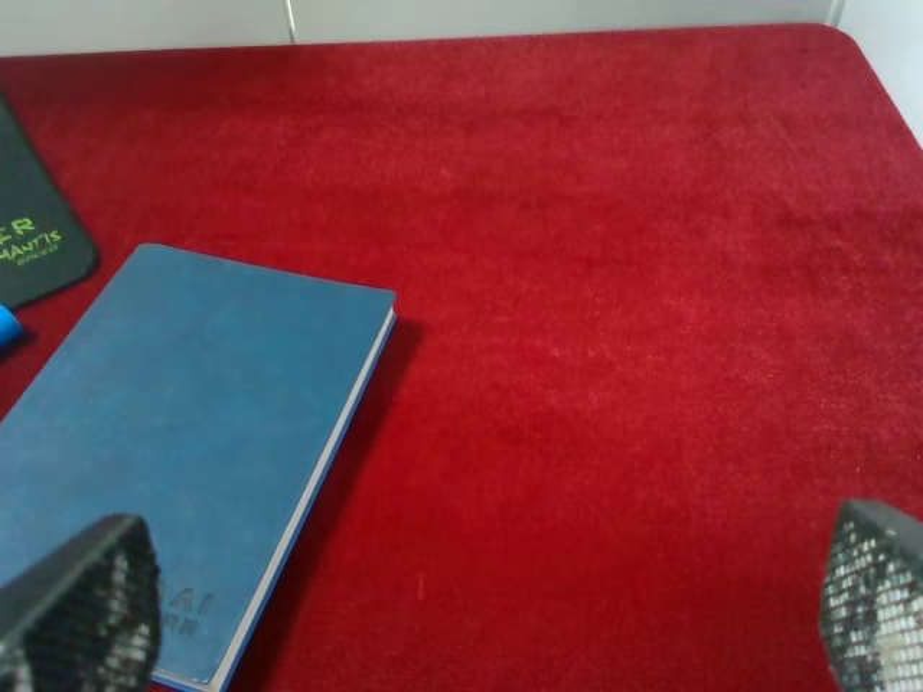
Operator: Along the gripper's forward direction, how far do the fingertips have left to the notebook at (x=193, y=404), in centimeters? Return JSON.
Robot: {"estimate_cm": 28}
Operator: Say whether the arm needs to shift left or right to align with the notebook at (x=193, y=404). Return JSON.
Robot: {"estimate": "left"}
